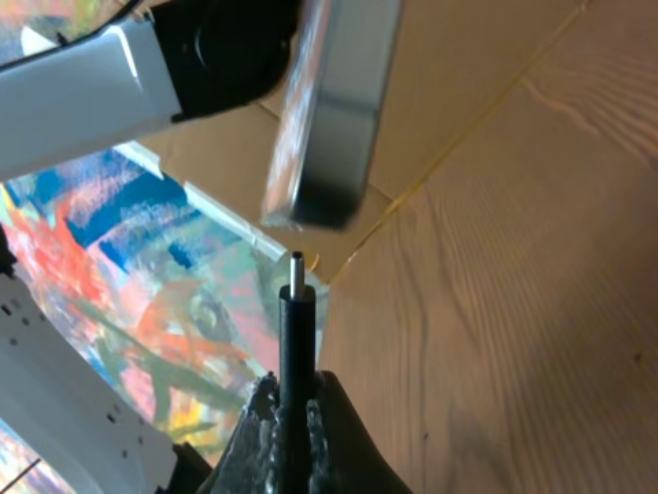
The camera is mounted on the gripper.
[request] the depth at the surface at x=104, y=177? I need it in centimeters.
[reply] approximately 81.2cm
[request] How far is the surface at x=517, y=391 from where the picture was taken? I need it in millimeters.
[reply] approximately 317mm
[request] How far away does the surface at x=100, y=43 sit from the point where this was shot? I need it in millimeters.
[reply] approximately 209mm
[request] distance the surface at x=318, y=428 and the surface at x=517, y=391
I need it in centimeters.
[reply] approximately 28.3cm
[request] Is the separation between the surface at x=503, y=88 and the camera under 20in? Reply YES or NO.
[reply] NO
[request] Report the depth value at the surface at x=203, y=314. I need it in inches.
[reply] approximately 36.2in
